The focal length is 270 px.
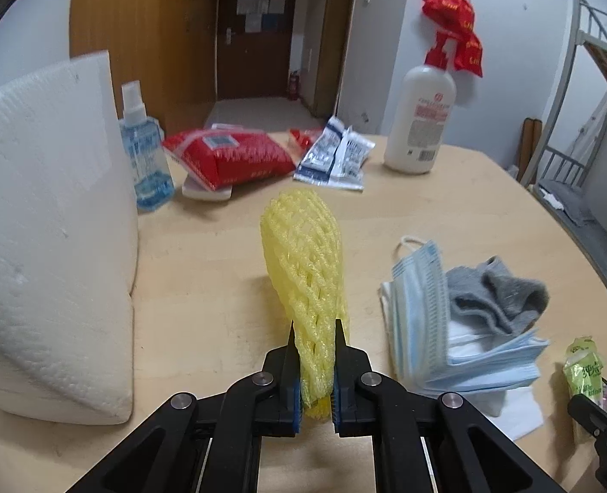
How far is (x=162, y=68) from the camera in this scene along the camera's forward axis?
1.077 m

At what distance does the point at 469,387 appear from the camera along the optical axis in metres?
0.103

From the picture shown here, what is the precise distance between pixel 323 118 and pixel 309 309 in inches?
118.46

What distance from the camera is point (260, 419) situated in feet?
0.211

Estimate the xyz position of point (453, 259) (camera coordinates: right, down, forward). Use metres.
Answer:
(0.136, 0.010, 0.214)

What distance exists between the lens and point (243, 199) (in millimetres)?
254

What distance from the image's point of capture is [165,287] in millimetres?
174

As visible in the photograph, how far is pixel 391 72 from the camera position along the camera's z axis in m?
1.213

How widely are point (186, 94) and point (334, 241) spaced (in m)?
2.143

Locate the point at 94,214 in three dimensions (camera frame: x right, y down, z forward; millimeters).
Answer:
(-118, -19, 115)

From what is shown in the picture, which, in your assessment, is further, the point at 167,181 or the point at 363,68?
the point at 363,68

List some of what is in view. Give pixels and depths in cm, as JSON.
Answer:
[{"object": "face masks", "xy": [424, 304], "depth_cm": 13.4}, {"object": "table", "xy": [464, 200], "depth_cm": 29.4}]

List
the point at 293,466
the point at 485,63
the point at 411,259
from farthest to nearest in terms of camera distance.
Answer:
the point at 485,63 → the point at 411,259 → the point at 293,466

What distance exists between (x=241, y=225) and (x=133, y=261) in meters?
0.098

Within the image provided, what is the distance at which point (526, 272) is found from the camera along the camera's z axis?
210 millimetres

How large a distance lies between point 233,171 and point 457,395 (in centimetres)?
22.8

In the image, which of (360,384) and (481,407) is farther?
(481,407)

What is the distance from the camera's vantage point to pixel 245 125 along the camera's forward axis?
2.485 metres
